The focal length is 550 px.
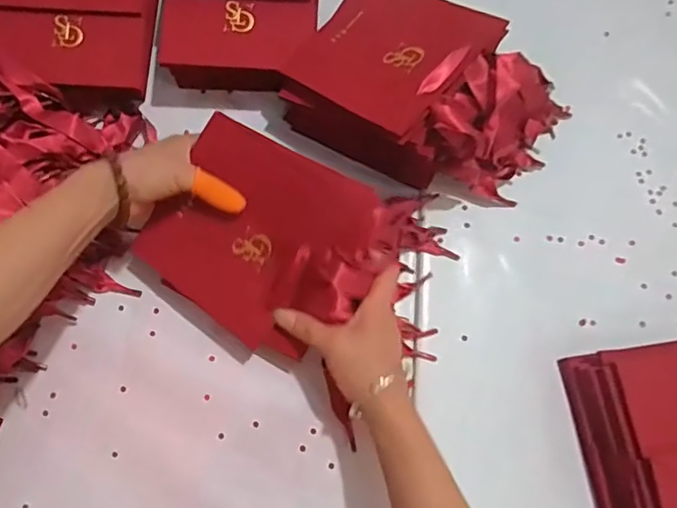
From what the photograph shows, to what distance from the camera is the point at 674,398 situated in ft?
1.549

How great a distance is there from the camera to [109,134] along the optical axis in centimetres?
49.0

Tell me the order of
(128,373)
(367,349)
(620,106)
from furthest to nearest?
(620,106) > (128,373) > (367,349)

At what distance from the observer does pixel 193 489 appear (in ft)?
1.494

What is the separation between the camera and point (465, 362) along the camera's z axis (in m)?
0.507

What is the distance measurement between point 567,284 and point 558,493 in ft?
0.582

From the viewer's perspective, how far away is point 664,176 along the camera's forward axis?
57.8 centimetres

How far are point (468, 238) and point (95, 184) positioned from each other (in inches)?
13.15

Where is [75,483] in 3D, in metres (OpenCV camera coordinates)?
(-0.223, 0.194, 0.444)

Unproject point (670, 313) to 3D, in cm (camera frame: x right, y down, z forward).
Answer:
(29.4, 5.2, 54.5)

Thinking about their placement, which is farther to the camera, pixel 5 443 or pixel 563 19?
pixel 563 19

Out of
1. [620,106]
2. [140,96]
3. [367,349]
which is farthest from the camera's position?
[620,106]

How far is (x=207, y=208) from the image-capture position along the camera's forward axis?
1.446 feet

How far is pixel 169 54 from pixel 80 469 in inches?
14.56

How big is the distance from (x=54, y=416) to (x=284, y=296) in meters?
0.230

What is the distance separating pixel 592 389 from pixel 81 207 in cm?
42.3

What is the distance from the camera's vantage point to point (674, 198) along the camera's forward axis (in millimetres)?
573

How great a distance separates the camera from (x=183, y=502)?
452 mm

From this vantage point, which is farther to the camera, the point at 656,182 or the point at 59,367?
the point at 656,182

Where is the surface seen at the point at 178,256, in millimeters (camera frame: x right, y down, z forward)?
(-138, 2, 454)

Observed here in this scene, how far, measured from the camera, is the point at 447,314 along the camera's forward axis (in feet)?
1.700

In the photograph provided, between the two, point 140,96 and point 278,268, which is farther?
point 140,96

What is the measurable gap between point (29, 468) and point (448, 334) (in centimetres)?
38.2
